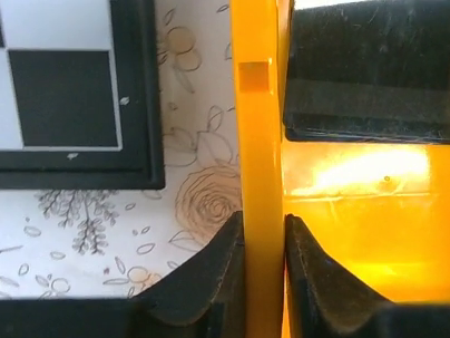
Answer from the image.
Operator: Across the image, toward the credit cards, which way does the yellow bin near [258, 34] need to go? Left or right?
Robot: right
Operator: quick depth q: does the yellow bin near [258, 34] need to go farther from the cam or closer to the cam to get to the credit cards?
Robot: farther
